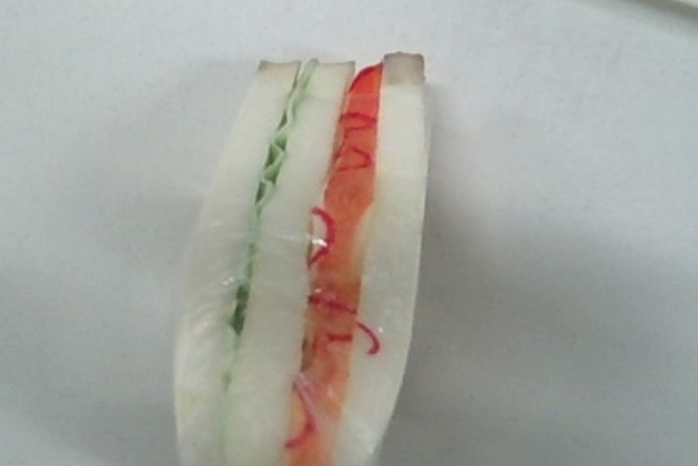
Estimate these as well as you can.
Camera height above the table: 23.5 centimetres.
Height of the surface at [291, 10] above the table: 0.0 centimetres.
